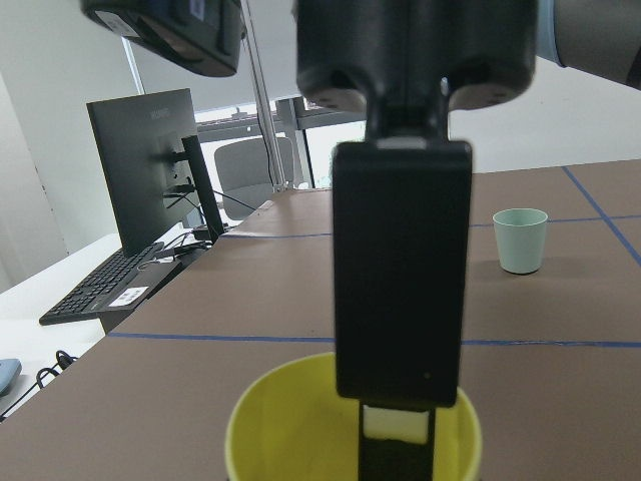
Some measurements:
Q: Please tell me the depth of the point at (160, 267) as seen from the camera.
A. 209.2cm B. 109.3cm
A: B.
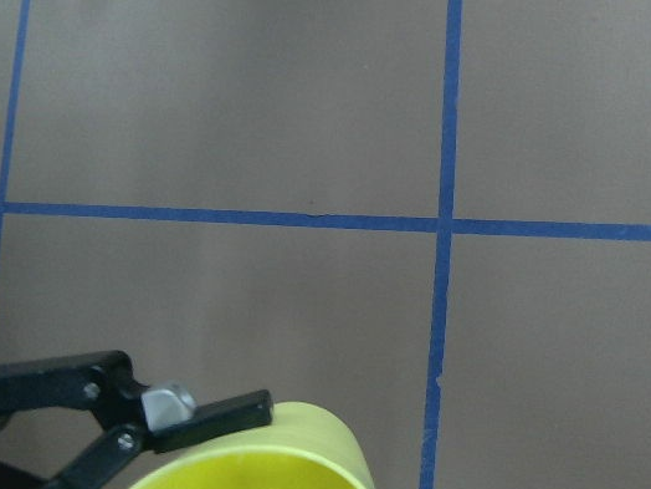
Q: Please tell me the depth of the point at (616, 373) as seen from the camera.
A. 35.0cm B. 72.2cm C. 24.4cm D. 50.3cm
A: A.
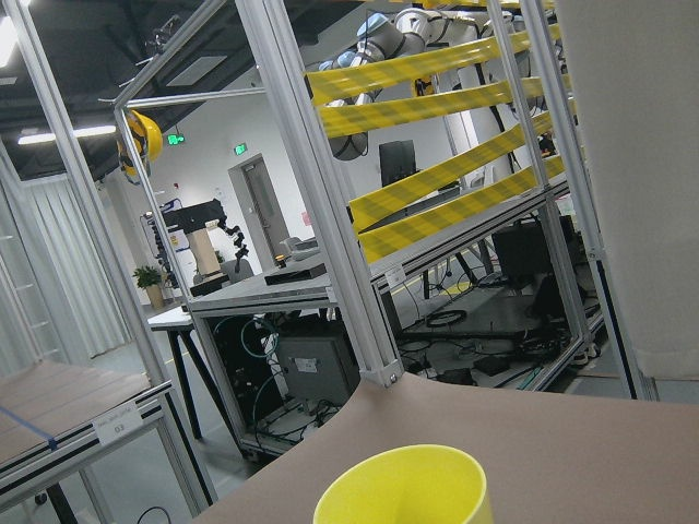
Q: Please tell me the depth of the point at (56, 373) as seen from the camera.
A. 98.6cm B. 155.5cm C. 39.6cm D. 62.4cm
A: B.
